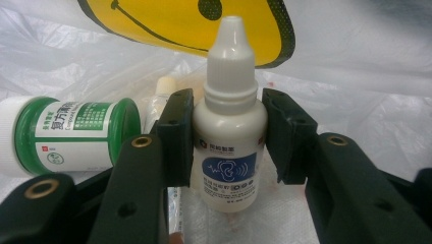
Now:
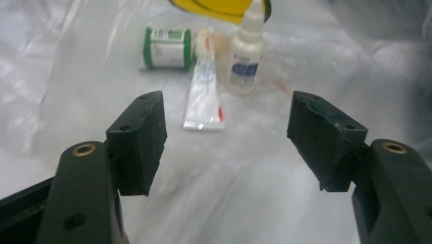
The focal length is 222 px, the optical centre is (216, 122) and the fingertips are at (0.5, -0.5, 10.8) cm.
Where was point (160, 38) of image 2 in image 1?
[57, 129]
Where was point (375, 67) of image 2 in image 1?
out of view
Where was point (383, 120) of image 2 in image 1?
out of view
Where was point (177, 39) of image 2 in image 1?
[95, 128]
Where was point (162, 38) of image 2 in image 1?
[61, 129]
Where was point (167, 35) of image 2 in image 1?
[73, 120]
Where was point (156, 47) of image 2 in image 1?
[48, 150]
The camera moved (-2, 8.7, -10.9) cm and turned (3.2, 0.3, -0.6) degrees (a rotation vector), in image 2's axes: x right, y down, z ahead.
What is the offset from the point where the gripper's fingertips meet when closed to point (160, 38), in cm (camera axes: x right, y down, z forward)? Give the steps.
Same point in image 1: (57, 129)
Lens distortion: small
Corrected for the turn = (57, 129) rotated by (-3.2, -0.3, 0.6) degrees = (55, 140)
Shift in x = 55 - 160 = -105 px
Pixels from centre = 55 - 216 = -161 px
Depth = (focal length × move right - pixels from centre × move ahead) / shift = (222 × (-2) - (-161) × (-10.9)) / (-105) = (-444 - 1754.9) / (-105) = -2198.9 / (-105) = 20.9 cm
Right of the camera = (x - centre x) × depth / focal length = (160 - 216) × 20.9 / 222 = -5.3 cm
Down from the camera = (y - centre y) × depth / focal length = (38 - 122) × 20.9 / 222 = -7.9 cm
From the fingertips = (right, down, depth) - fingertips = (-5.3, -7.9, 20.9) - (0.5, -0.5, 10.8) = (-5.8, -7.4, 10.1) cm
Between the fingers? no
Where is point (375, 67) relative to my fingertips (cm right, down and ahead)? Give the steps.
Same point in image 1: out of view, so can't triangulate
Depth by eye ≈ 27.0 cm
Right of the camera ≈ 19.6 cm
Down from the camera ≈ -6.8 cm
From the fingertips = (right, down, depth) - fingertips = (19.6, -6.8, 27.0) - (0.5, -0.5, 10.8) = (19.1, -6.3, 16.2) cm
Between the fingers? no
